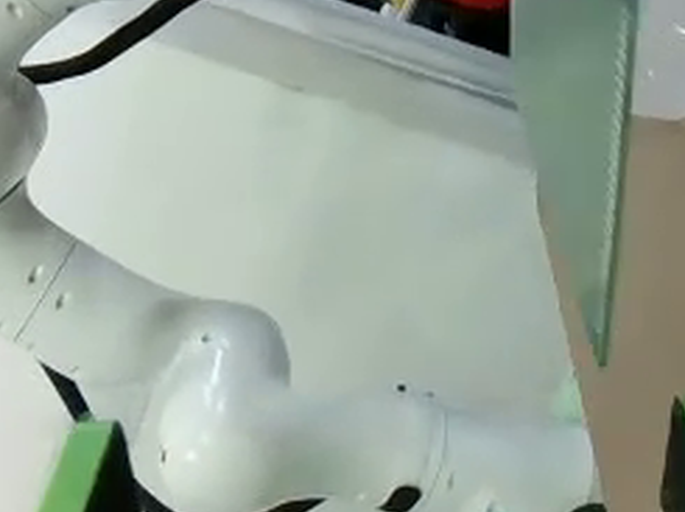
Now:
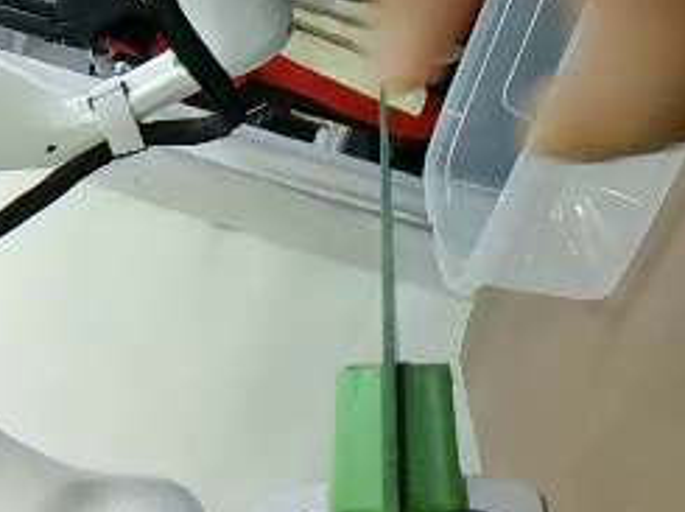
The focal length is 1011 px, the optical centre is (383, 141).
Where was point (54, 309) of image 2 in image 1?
[125, 167]
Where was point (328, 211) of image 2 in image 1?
[394, 77]
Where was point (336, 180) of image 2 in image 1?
[403, 48]
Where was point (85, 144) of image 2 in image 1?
out of view
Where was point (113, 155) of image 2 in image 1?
out of view
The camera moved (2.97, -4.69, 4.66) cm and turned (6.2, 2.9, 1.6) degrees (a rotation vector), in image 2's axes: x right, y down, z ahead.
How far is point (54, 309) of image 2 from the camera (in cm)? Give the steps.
Same point in image 1: (125, 167)
Lens distortion: too large to triangulate
Depth ≈ 182.0 cm
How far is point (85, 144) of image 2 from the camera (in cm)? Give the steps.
Same point in image 1: out of view, so can't triangulate
Depth ≈ 74.4 cm
